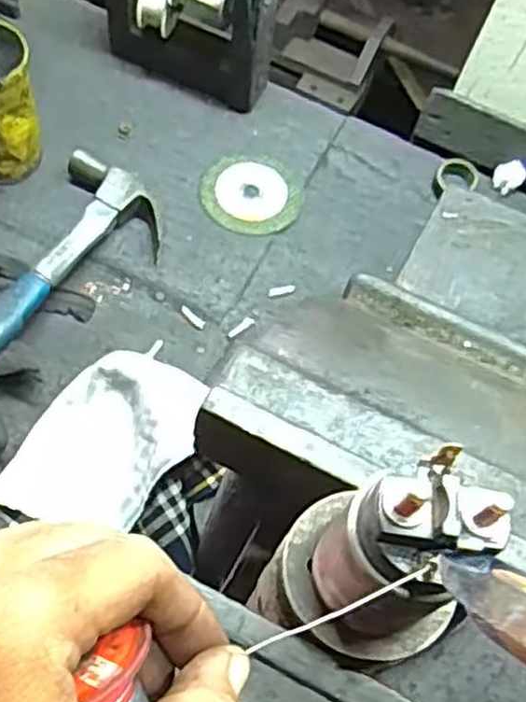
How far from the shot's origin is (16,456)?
0.591 m

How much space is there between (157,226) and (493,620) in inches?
22.53

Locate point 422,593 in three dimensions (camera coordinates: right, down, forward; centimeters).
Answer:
(5.3, 8.2, 24.8)

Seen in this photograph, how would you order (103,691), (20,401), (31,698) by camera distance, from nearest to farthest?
(31,698)
(103,691)
(20,401)

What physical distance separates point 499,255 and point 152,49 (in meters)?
0.440

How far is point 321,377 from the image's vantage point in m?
0.373

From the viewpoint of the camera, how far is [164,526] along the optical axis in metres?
0.543

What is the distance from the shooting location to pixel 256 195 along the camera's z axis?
79.6 centimetres

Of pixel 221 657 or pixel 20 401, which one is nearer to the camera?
pixel 221 657

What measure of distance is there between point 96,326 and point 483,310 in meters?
0.328

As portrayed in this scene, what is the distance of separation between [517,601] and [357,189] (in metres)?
0.658

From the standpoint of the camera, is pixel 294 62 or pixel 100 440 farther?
pixel 294 62

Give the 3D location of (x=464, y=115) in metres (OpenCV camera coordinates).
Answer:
(0.193, -0.222, 0.856)

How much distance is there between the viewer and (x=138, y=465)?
574 mm

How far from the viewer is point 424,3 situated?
252.7 cm

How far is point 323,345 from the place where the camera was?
15.51 inches

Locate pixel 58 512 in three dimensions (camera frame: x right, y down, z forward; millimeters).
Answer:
(-165, 130, 570)

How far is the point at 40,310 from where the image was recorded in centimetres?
68.5

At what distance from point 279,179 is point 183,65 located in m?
0.155

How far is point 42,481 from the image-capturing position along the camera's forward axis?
0.582 meters

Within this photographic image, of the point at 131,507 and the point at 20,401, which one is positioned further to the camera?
the point at 20,401

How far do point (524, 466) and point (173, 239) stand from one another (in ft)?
1.531

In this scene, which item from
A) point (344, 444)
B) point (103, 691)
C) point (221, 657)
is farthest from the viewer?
point (344, 444)
